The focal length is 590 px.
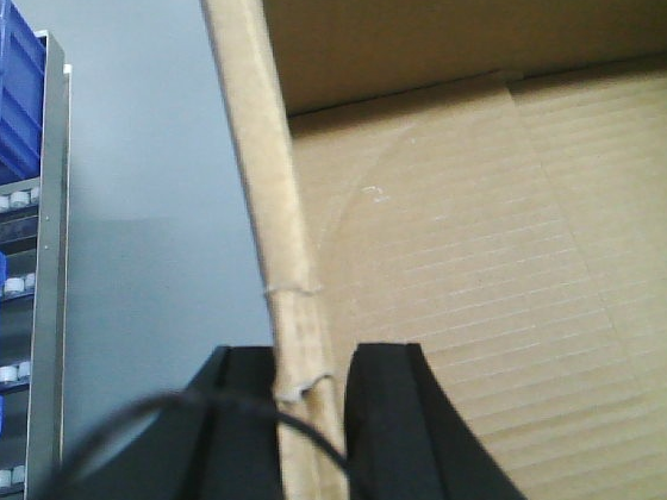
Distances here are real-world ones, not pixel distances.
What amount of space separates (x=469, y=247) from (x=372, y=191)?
0.06m

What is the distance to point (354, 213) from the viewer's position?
1.056 ft

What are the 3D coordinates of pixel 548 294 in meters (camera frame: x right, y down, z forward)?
(0.108, 0.022, 0.305)

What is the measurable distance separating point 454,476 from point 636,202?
0.29 meters

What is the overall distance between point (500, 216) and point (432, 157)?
0.158 ft

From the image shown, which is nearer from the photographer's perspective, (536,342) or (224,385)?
(224,385)

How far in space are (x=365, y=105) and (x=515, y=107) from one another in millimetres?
80

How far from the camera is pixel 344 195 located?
1.056 feet

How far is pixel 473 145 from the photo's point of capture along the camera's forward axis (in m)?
0.33

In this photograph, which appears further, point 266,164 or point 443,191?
point 443,191

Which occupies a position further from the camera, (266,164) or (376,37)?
(376,37)

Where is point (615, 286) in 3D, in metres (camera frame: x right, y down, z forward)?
(0.141, 0.018, 0.306)

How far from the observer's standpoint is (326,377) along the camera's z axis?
101 mm

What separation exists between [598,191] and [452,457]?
11.07 inches

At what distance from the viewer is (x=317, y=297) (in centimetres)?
10.7

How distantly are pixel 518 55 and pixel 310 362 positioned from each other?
26.9 cm

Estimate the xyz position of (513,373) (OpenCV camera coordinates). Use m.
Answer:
(0.086, 0.058, 0.290)

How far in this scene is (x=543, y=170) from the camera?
0.33 metres

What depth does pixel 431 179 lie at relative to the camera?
32.4 cm

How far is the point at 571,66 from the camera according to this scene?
31.9 cm

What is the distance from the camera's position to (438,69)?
0.31 meters
